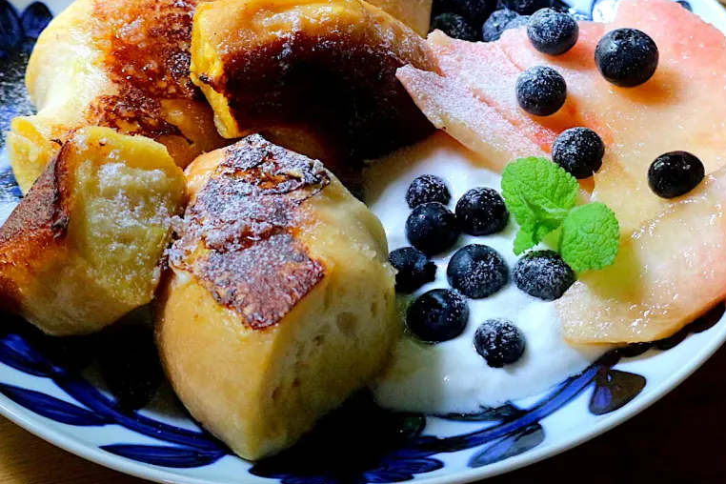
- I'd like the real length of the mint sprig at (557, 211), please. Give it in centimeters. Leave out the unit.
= 3.3
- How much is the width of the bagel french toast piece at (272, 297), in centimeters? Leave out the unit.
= 5.1
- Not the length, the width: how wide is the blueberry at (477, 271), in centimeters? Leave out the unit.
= 1.4
